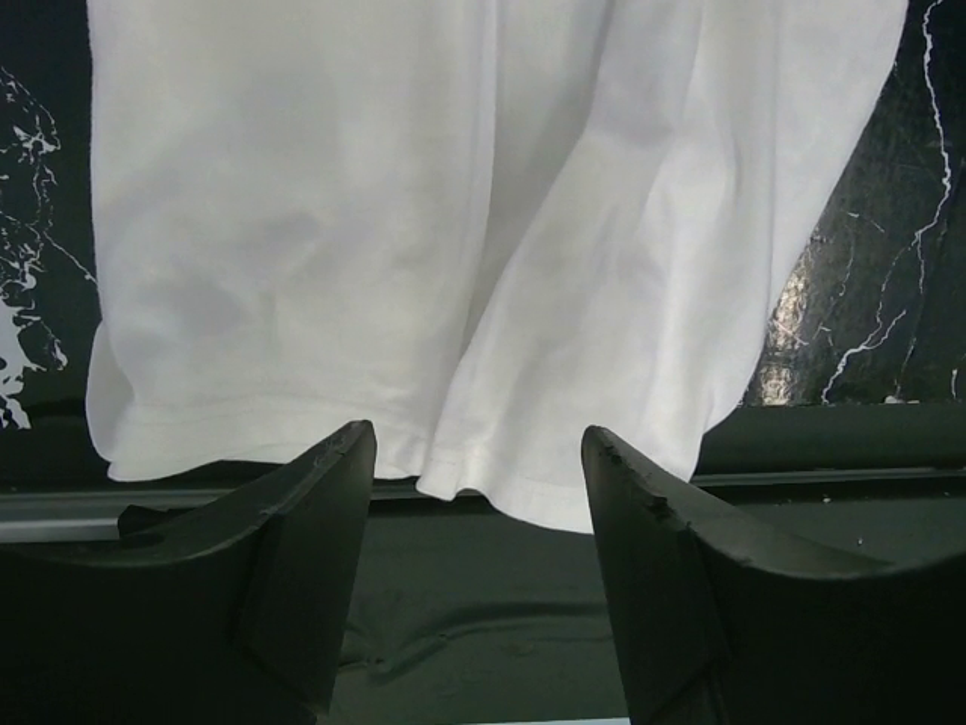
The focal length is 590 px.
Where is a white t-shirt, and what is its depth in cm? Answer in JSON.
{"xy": [488, 230], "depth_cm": 19.6}
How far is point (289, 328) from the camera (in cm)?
19.7
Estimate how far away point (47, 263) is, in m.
0.196
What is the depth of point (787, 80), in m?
0.176
